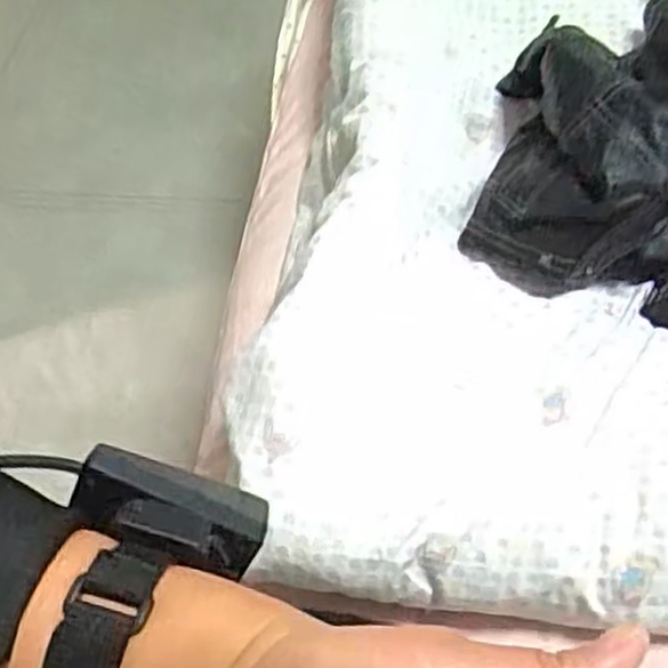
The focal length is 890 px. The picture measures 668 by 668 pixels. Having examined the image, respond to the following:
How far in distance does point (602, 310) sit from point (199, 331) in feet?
2.71

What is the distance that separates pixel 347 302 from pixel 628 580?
0.29 metres

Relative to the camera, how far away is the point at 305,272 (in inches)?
26.84

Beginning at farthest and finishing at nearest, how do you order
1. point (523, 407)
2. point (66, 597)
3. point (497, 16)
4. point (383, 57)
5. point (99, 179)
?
point (99, 179)
point (497, 16)
point (383, 57)
point (523, 407)
point (66, 597)

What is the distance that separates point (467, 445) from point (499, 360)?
0.08m

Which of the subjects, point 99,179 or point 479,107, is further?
point 99,179

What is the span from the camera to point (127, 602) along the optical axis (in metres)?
0.28

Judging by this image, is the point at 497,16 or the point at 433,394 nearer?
the point at 433,394

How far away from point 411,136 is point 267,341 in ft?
0.77

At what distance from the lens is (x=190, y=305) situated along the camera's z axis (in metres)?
1.45

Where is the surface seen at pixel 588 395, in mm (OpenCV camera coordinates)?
(190, 46, 656)

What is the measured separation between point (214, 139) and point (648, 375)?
1281 millimetres

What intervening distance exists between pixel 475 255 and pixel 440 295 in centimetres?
5.5

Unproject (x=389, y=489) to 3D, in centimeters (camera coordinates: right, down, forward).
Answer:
(3.9, 10.9, 61.2)

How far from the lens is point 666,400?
25.45 inches

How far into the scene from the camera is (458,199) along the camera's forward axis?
0.77m

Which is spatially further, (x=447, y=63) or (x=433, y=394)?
(x=447, y=63)

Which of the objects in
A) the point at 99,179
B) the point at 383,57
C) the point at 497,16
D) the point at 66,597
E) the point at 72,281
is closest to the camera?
the point at 66,597

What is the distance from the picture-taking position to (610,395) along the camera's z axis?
654 millimetres

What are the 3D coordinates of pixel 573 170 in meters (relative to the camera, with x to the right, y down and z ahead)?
(0.185, -0.123, 0.701)

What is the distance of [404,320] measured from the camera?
2.296 ft

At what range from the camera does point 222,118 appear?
1.78 m

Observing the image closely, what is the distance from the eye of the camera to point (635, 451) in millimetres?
621
